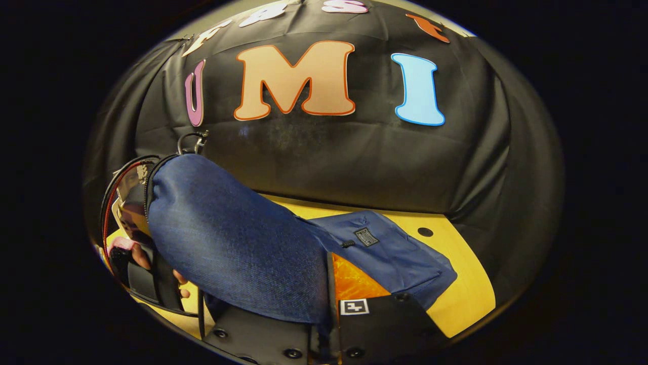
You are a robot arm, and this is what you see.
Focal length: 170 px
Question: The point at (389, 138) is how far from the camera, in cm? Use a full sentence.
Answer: Measured from the camera, the point at (389, 138) is 45.4 cm away.

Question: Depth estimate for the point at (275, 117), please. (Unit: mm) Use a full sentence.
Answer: The z-distance from the camera to the point at (275, 117) is 456 mm.

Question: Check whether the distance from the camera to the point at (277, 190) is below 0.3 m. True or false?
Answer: False.

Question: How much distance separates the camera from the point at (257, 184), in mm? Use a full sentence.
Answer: Measured from the camera, the point at (257, 184) is 586 mm away.

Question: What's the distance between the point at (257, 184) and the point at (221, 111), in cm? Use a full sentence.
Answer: As the crow flies, the point at (257, 184) to the point at (221, 111) is 35.1 cm.

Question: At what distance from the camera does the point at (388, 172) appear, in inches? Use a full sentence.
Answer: The point at (388, 172) lies at roughly 19.7 in from the camera.

